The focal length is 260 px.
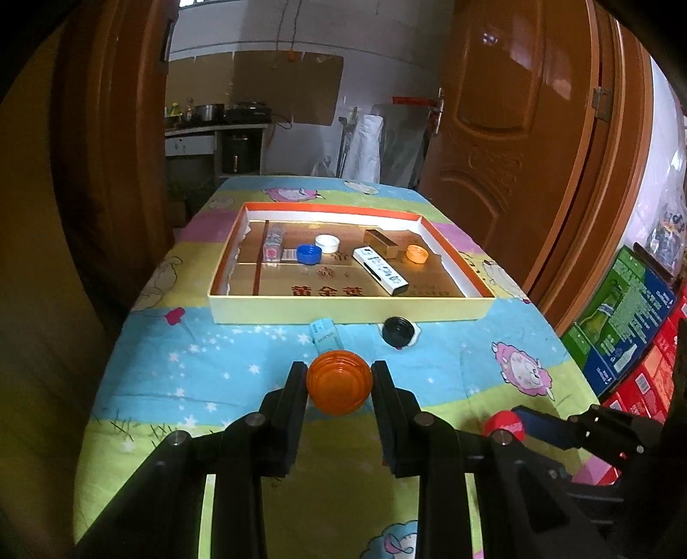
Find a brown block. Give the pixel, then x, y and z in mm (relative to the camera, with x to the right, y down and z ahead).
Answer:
(381, 241), at (53, -77, 338)

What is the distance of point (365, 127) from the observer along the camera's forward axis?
1.298 meters

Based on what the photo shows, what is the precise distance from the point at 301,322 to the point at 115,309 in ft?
0.655

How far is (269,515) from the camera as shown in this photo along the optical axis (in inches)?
4.42

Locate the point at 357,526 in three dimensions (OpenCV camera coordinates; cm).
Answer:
(1.0, 13.5, 11.5)

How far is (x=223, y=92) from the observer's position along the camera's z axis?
1447 millimetres

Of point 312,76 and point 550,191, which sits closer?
point 550,191

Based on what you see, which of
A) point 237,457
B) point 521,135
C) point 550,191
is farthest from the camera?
point 521,135

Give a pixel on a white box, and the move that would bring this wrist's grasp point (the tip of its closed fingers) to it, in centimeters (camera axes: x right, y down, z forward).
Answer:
[381,270], offset (4.6, -7.0, 16.8)

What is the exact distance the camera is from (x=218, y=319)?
216 mm

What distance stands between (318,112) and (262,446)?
7.590 feet

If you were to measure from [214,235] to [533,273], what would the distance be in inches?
29.57

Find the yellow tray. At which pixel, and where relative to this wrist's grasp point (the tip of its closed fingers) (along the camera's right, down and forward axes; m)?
(348, 311), offset (0.007, -0.026, 0.104)

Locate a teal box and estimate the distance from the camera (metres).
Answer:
(326, 333), 0.221 metres

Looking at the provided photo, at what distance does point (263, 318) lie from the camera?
8.84 inches

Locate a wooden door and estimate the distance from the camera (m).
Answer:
[507,129], 0.574 m

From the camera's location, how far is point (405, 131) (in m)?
1.526

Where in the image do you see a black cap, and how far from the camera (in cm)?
(397, 331), 23.4 cm

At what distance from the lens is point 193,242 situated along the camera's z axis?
318 mm

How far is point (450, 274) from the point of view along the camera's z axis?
13.55 inches

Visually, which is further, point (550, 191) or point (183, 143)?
point (183, 143)

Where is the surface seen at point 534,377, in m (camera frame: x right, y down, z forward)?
(0.212, 0.083, 0.222)

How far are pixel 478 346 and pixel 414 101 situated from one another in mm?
1693
